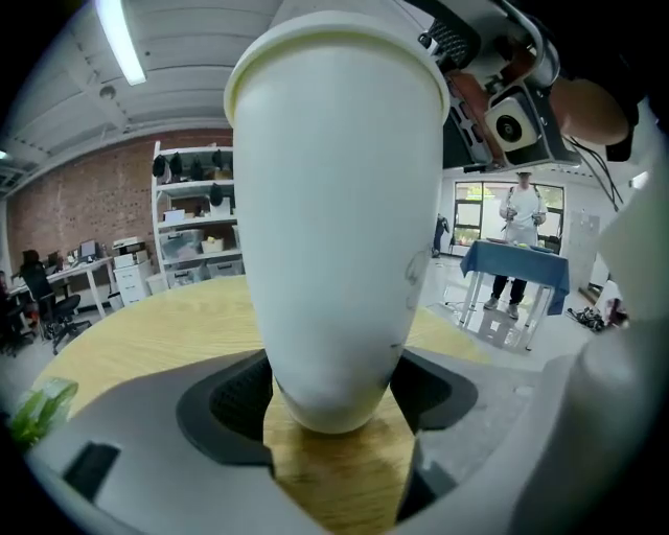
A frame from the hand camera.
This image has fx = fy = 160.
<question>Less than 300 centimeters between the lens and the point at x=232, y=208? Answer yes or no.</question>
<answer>Yes</answer>
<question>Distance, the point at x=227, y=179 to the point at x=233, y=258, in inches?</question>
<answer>Close to 39.0 inches.</answer>
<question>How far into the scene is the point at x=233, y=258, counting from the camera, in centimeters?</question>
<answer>It's 183.5 centimeters away.</answer>
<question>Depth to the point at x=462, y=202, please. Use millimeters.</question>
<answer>Approximately 4359 millimeters.</answer>
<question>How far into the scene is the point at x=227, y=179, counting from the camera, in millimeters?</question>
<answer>It's 1541 millimeters away.</answer>
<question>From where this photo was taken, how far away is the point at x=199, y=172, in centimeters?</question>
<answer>I'd estimate 132.0 centimeters.</answer>
